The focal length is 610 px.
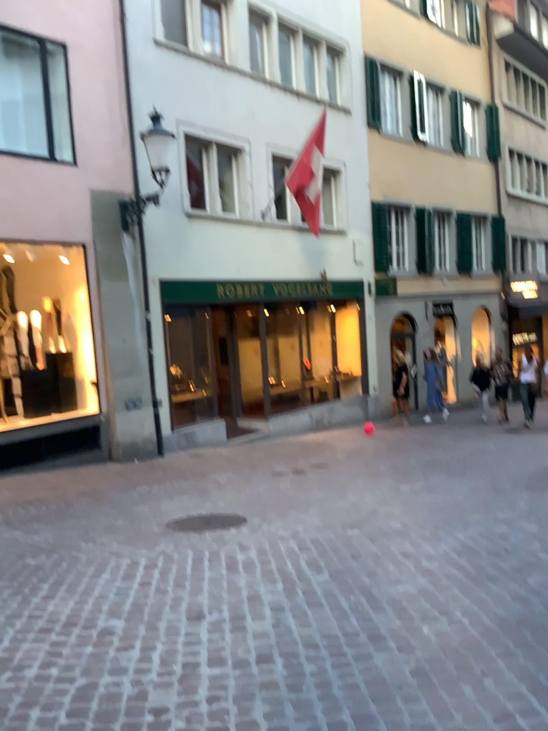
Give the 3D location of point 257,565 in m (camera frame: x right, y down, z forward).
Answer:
(-0.10, 1.34, 3.92)

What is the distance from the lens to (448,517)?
481cm

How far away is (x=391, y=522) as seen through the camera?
4762 millimetres

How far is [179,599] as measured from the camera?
3375 millimetres

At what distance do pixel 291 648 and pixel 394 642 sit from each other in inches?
18.6

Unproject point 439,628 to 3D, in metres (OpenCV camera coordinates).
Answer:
(0.80, 1.29, 2.91)

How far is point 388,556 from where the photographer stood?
4.00 meters

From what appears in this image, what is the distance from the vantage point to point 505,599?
126 inches

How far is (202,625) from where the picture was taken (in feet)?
9.94

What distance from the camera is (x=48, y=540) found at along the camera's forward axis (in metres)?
4.61

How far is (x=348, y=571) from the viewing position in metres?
3.75

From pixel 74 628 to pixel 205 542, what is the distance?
1484mm

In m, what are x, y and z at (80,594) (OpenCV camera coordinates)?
(-1.11, 1.36, 3.51)

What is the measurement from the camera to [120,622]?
122 inches
